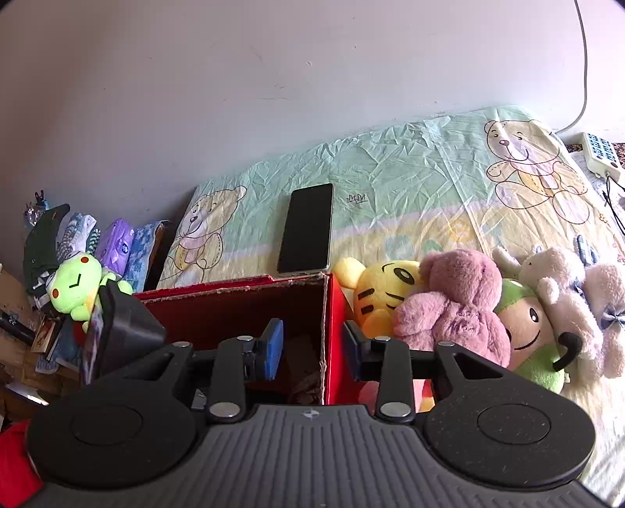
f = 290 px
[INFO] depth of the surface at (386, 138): 50.9cm
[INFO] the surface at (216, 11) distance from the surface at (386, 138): 39.5cm
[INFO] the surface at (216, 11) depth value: 34.7cm
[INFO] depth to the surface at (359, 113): 51.7cm
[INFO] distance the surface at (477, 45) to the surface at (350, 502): 61.2cm
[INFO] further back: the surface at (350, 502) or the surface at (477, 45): the surface at (477, 45)
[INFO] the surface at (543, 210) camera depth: 30.9cm
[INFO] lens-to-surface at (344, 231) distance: 41.3cm
